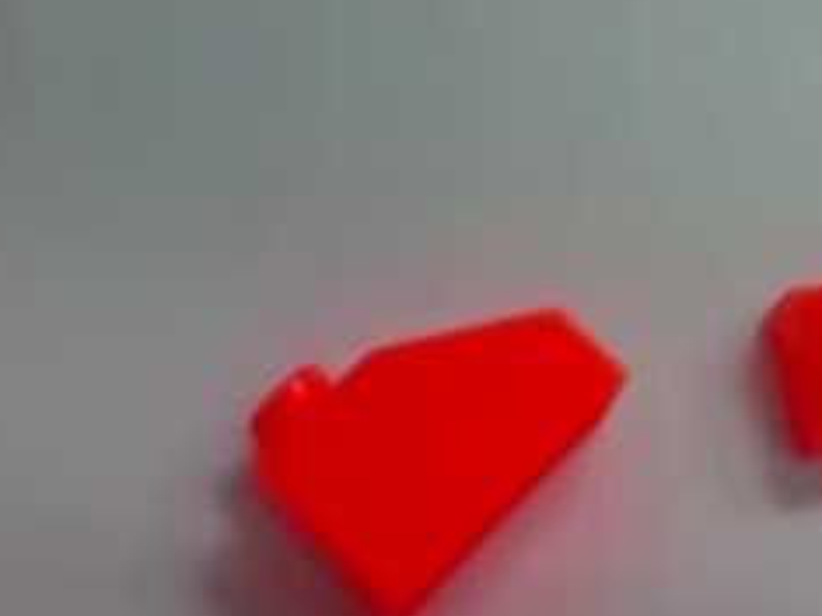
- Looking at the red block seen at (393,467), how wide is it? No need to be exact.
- 2 cm.
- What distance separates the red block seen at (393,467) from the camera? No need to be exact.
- 20 cm.
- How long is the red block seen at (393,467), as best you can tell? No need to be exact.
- 3 cm.
